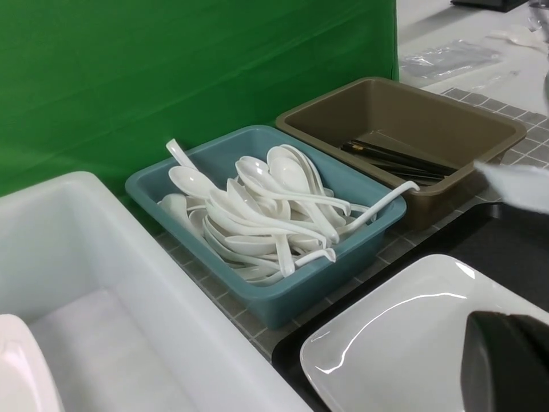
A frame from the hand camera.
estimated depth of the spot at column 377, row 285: 590 mm.
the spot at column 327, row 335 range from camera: 526 mm.
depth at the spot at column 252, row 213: 596 mm.
